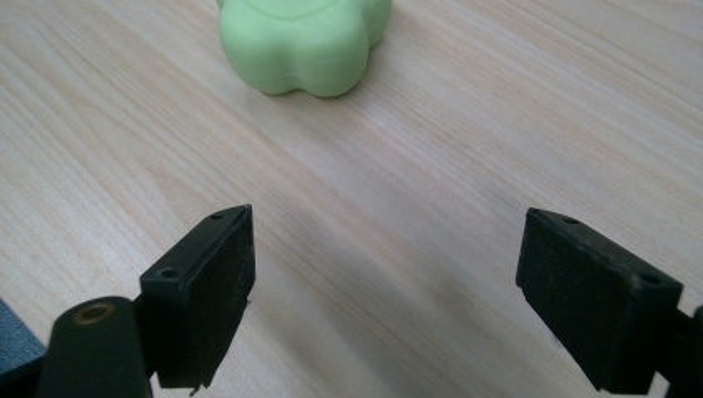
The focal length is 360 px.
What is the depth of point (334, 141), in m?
0.145
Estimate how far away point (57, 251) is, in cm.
13.5
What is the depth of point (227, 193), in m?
0.139
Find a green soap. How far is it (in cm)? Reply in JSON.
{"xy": [299, 43], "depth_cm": 11.8}
